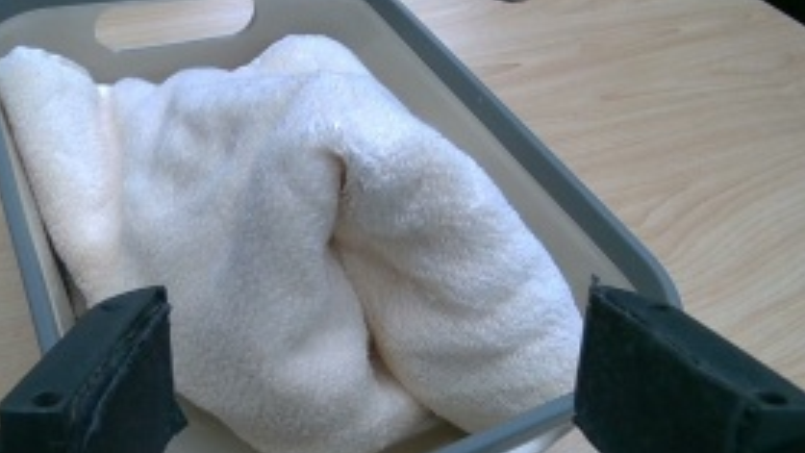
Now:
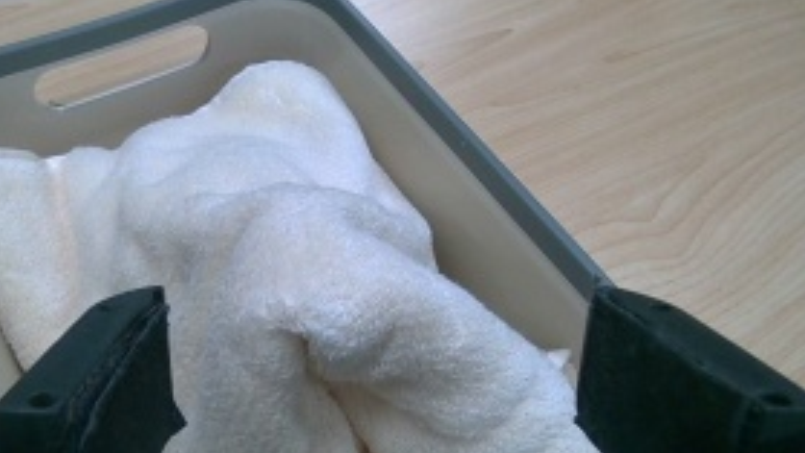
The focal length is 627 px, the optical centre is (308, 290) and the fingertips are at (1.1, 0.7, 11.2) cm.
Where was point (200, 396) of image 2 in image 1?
[238, 224]
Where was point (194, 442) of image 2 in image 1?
[227, 272]
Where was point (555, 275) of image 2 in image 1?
[566, 221]
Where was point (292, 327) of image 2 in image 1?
[337, 148]
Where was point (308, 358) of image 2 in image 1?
[343, 191]
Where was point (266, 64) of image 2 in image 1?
[305, 36]
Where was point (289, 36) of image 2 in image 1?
[327, 18]
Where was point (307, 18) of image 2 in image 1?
[344, 3]
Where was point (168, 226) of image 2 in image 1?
[220, 103]
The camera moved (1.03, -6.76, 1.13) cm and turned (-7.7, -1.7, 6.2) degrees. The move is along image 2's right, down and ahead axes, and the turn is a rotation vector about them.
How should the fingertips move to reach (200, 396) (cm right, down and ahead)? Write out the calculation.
Match in image 1: (238, 224)
Lens distortion: small
Without the rotation = (238, 224) rotated by (7.7, 1.7, -6.2) degrees = (244, 145)
Shift in y = 145 - 396 = -251 px
Pixels from centre = 145 - 290 = -145 px
Depth = (focal length * move down - pixels from centre * move ahead) / shift = (627 * (-6.76) - (-145) * 1.13) / (-251) = (-4238.52 - (-163.85)) / (-251) = -4074.67 / (-251) = 16.2 cm
Right of the camera = (x - centre x) * depth / focal length = (200 - 308) * 16.2 / 627 = -2.8 cm
Down from the camera = (y - centre y) * depth / focal length = (396 - 290) * 16.2 / 627 = 2.7 cm
Offset = (right, down, depth) - fingertips = (-2.8, 2.7, 16.2) - (1.1, 0.7, 11.2) = (-3.9, 2.0, 5.0) cm
If I closed now, would that point be between the fingertips? no
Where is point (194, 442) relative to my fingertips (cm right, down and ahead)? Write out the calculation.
Match in image 1: (227, 272)
Lens distortion: small
Without the rotation = (227, 272) rotated by (7.7, 1.7, -6.2) degrees = (239, 195)
Shift in y = 195 - 442 = -247 px
Pixels from centre = 195 - 290 = -95 px
Depth = (focal length * move down - pixels from centre * move ahead) / shift = (627 * (-6.76) - (-95) * 1.13) / (-247) = (-4238.52 - (-107.35)) / (-247) = -4131.17 / (-247) = 16.7 cm
Right of the camera = (x - centre x) * depth / focal length = (194 - 308) * 16.7 / 627 = -3.0 cm
Down from the camera = (y - centre y) * depth / focal length = (442 - 290) * 16.7 / 627 = 4.0 cm
Offset = (right, down, depth) - fingertips = (-3.0, 4.0, 16.7) - (1.1, 0.7, 11.2) = (-4.1, 3.3, 5.5) cm
If I closed now, would that point be between the fingertips? no
